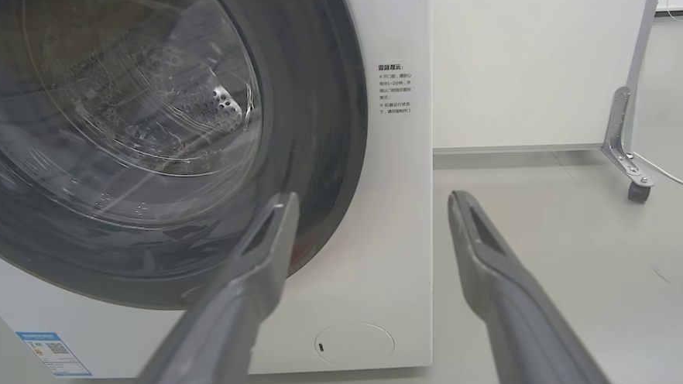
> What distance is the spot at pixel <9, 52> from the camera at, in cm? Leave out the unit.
41.3
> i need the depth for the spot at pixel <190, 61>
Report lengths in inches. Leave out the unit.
16.2
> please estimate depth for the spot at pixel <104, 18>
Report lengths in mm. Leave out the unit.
401
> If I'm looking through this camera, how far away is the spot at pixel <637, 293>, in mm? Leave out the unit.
651
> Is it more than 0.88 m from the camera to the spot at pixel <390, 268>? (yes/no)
No
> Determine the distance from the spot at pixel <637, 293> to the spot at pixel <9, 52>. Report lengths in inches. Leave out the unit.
38.9
